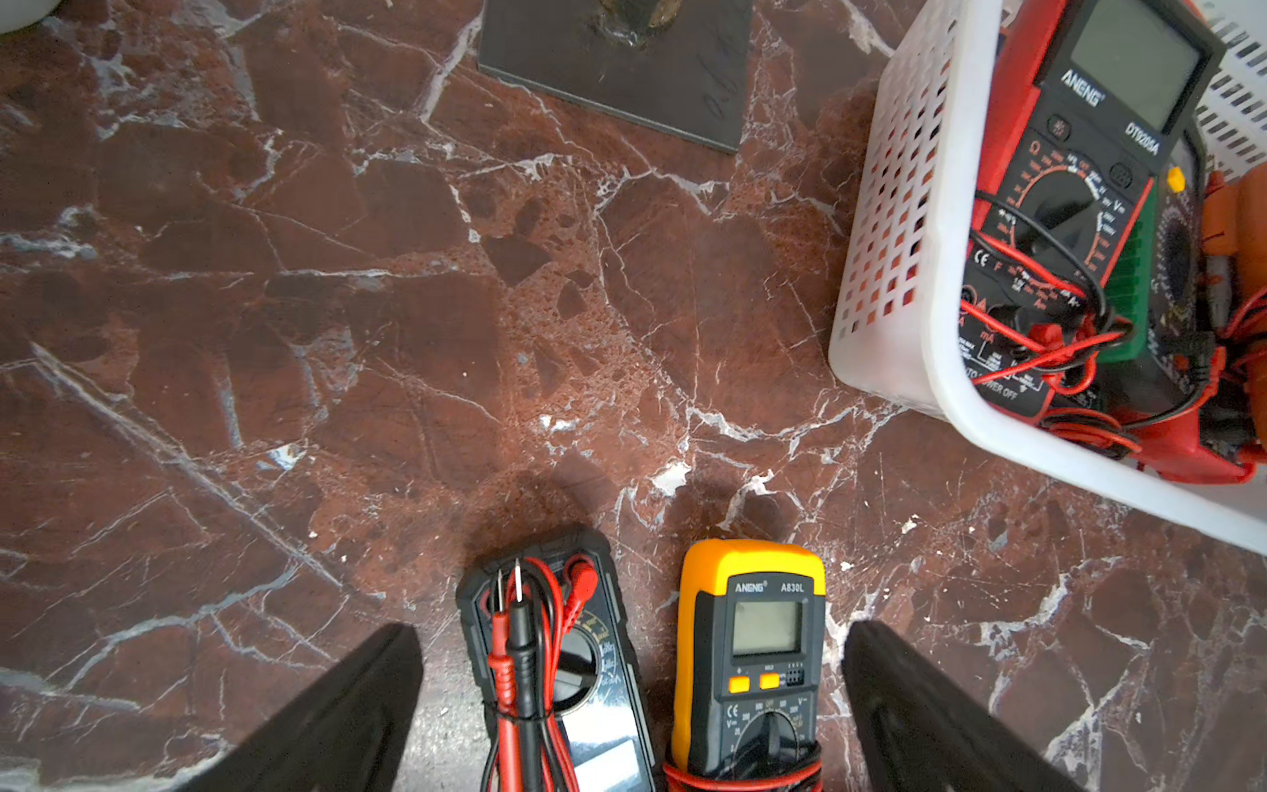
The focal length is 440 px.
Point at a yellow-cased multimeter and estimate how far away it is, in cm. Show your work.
Position in the image: (754, 587)
Opposite edges: (677, 656), (821, 663)
Size in pixels = √((821 - 677)² + (663 - 656)²) = 144 px
Real size ≈ 7.1 cm
Depth = focal length · real size / size in pixels = 440 · 7.1 / 144 = 21.7 cm
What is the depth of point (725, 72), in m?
0.251
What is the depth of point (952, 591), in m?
0.278
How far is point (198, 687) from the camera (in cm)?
17.3
